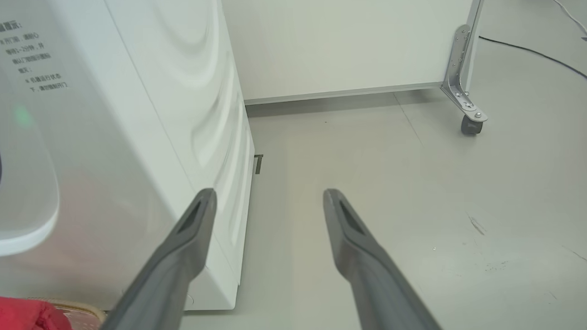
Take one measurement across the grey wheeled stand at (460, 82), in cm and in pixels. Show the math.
Physical span: about 25.7 cm
Edge pixels: (453, 41), (470, 135)
Apparent span = sqrt((470 - 453)^2 + (135 - 41)^2) = 96 px
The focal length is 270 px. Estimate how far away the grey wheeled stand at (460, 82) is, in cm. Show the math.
Distance from the camera = focal length * physical span / apparent span = 270 * 25.7 / 96 = 72.3 cm
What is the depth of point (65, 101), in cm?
19.4
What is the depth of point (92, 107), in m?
0.197
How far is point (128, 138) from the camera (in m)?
0.218
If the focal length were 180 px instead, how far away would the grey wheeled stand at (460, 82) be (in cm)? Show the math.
Distance from the camera = focal length * physical span / apparent span = 180 * 25.7 / 96 = 48.2 cm
